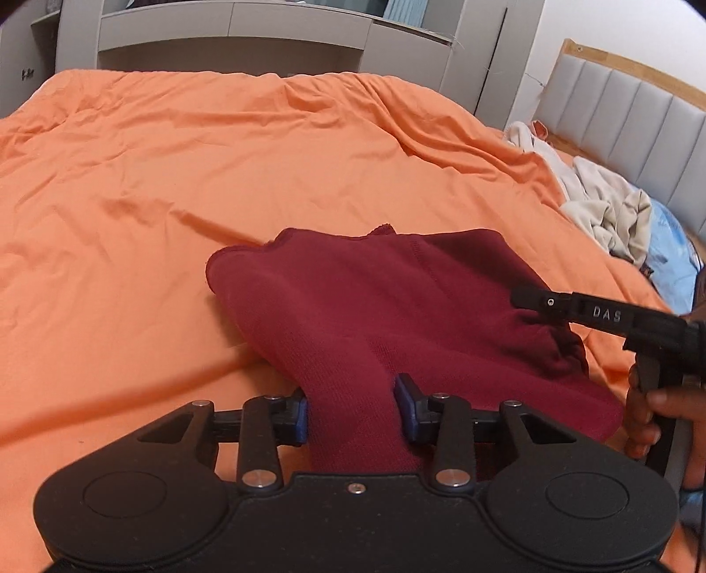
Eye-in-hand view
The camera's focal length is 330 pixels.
Q1. Which has the lower depth value, the spot at pixel (601, 255) or the spot at pixel (333, 376)?
[a] the spot at pixel (333, 376) [b] the spot at pixel (601, 255)
A1. a

Q2. What's the camera depth reading for the orange bed cover at (176, 176)?
[a] 0.200 m [b] 0.739 m [c] 1.421 m [d] 0.384 m
A2. d

Q3. How much deeper does the spot at pixel (497, 96) sit in the image than the spot at pixel (144, 65)?
[a] 1.002 m [b] 0.698 m [c] 0.338 m [d] 0.486 m
A3. d

Q4. Give me the depth of the spot at pixel (347, 53).
[a] 0.252 m [b] 0.767 m [c] 0.440 m [d] 1.339 m
A4. d

Q5. At what distance from the camera does the spot at pixel (216, 96) appear?
[a] 1.062 m [b] 0.374 m [c] 0.630 m
A5. c

